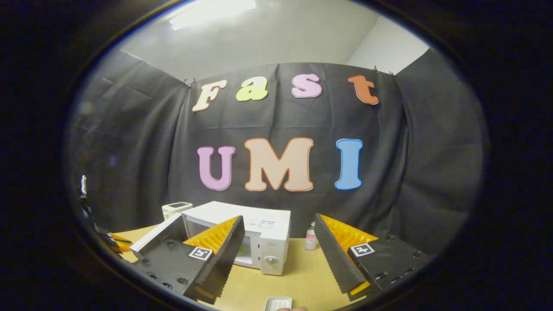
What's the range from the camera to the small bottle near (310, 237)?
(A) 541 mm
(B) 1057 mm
(A)
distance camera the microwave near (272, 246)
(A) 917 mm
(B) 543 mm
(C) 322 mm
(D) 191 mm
(C)
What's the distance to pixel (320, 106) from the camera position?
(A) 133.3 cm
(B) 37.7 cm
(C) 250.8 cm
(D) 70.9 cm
(D)
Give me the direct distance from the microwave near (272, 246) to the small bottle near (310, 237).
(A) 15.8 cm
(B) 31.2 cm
(B)
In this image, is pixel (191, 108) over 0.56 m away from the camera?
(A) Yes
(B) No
(A)
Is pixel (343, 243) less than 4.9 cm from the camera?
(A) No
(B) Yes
(A)
